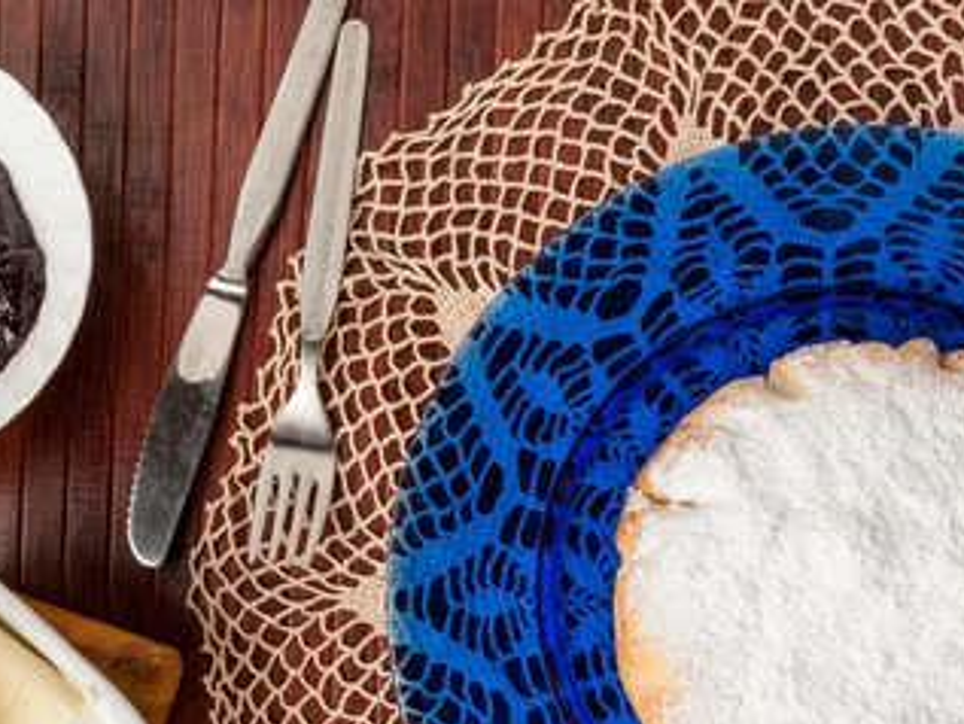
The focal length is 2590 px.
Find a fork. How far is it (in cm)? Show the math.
Position in the image: (323, 284)
Opposite edges: (281, 558), (360, 22)
Apparent size = sqrt((360 - 281)^2 + (558 - 22)^2) = 542 px
True size: about 16.9 cm
Depth = focal length * true size / apparent size = 2590 * 16.9 / 542 = 80.8 cm
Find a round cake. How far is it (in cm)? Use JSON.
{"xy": [883, 603], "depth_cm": 73.0}
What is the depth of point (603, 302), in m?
0.790
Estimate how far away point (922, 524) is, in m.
0.731
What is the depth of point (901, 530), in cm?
73.1
